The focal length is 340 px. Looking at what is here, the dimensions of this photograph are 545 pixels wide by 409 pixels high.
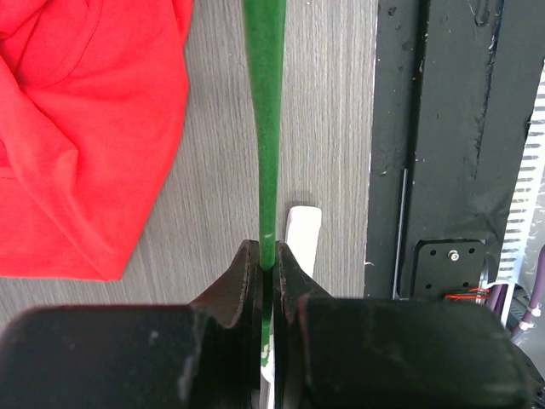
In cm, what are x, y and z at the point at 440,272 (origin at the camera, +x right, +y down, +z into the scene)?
(17.9, 7.1, 35.6)

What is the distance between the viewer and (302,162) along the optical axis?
31.5 cm

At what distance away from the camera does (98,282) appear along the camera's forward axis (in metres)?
0.353

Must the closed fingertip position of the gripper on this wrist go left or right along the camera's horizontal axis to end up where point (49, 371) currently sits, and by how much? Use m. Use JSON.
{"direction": "left", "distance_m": 0.017}

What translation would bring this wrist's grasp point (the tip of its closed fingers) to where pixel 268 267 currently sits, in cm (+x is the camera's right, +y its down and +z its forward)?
(0.2, 0.3, -3.6)

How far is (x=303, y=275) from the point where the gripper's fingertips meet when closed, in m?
0.052

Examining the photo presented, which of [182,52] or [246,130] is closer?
[182,52]

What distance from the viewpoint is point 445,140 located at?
1.016 feet

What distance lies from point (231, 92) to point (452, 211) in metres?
0.243

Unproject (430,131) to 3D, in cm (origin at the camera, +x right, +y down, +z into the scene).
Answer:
(14.6, -6.9, 30.8)

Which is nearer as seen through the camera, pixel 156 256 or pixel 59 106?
pixel 59 106

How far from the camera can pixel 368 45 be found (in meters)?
0.282

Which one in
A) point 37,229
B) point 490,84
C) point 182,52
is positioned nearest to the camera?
point 182,52

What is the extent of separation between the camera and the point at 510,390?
29mm

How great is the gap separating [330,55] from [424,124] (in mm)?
107

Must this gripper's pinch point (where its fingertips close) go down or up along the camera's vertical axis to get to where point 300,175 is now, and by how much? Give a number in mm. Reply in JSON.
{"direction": "up", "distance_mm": 48}

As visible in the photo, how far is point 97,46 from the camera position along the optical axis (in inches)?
10.69

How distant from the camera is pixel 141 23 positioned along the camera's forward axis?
262mm

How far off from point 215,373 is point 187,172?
28.4 cm

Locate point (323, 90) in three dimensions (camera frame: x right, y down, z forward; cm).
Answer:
(4.4, -10.2, 29.4)

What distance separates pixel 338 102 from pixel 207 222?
0.553ft

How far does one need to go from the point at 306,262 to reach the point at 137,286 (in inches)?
7.17

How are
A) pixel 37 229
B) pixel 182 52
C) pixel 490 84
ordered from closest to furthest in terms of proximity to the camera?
pixel 182 52 → pixel 490 84 → pixel 37 229

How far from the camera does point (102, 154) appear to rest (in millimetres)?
294

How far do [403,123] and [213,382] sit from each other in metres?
0.318

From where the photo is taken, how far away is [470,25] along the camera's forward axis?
279 mm
